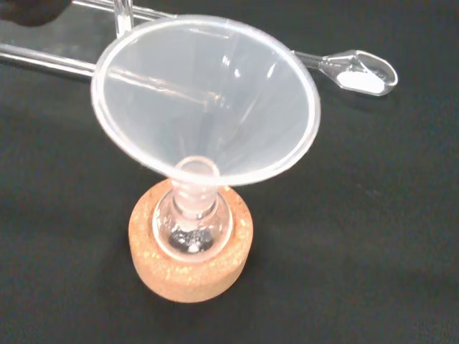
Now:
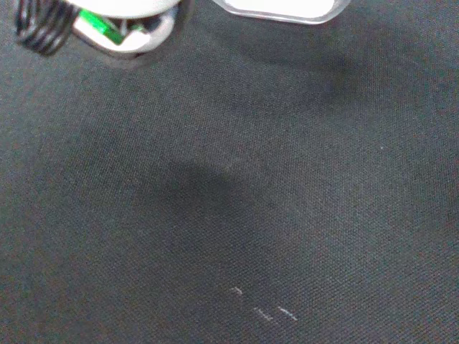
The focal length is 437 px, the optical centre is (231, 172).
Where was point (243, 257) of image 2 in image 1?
[361, 176]
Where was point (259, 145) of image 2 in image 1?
[361, 140]
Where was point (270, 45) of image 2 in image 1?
[360, 102]
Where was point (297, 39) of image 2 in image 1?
[371, 101]
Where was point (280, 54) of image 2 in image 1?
[365, 106]
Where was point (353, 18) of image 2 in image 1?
[394, 94]
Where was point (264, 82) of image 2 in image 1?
[360, 117]
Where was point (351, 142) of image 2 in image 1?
[396, 142]
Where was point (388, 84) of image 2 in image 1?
[409, 122]
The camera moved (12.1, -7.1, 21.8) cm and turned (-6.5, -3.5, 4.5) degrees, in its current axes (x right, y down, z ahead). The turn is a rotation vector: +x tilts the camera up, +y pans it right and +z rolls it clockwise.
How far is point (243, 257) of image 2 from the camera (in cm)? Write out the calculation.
In image 1: (361, 176)
Lens distortion: small
Corrected for the turn = (361, 176) rotated by (6.5, 3.5, -4.5) degrees = (390, 114)
Disparity in x = 390 − 243 = 147 px
Pixels from centre = 390 − 231 = 159 px
Depth = (focal length × move right − pixels from centre × move ahead) / disparity = (437 × 12.1 − 159 × 21.8) / 147 = (5287.7 − 3466.2) / 147 = 1821.5 / 147 = 12.4 cm
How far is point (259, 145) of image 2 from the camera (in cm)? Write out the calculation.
In image 1: (361, 140)
Lens distortion: small
Corrected for the turn = (361, 140) rotated by (6.5, 3.5, -4.5) degrees = (388, 77)
Disparity in x = 388 − 259 = 129 px
Pixels from centre = 388 − 231 = 157 px
Depth = (focal length × move right − pixels from centre × move ahead) / disparity = (437 × 12.1 − 157 × 21.8) / 129 = (5287.7 − 3422.6) / 129 = 1865.1 / 129 = 14.5 cm
